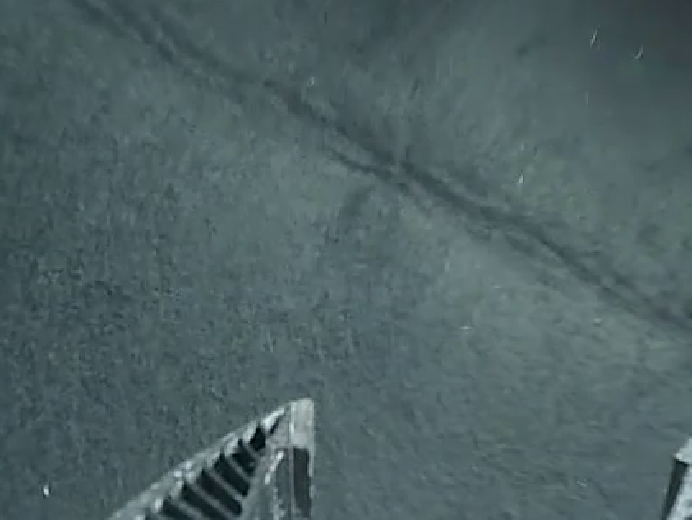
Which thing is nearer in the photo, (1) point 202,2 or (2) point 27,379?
(2) point 27,379

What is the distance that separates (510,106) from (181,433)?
14.1cm

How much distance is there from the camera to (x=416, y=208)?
21.9 cm

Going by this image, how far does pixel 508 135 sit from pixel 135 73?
0.373 ft

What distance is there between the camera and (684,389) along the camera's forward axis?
206 mm

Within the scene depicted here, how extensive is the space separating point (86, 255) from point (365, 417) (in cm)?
8.5

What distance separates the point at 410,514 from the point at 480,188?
0.321 ft

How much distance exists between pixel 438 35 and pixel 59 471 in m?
0.172

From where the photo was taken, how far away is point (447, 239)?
216 mm

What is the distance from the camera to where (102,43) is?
0.228 metres

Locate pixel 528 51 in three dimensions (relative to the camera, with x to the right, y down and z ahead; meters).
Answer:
(0.060, -0.068, 0.249)

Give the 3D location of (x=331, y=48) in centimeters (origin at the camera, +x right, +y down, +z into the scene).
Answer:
(-0.5, -6.6, 23.9)

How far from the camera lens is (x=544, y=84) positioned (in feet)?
0.801

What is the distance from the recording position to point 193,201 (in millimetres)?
210

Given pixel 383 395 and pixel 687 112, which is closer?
pixel 383 395

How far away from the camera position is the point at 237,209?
0.211 metres

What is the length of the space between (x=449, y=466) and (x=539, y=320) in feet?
0.165

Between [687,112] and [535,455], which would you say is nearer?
[535,455]

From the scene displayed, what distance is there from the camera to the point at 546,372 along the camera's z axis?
202 mm

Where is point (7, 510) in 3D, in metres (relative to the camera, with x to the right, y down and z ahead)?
(-0.078, 0.058, 0.171)

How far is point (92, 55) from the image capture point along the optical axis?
22.6 centimetres
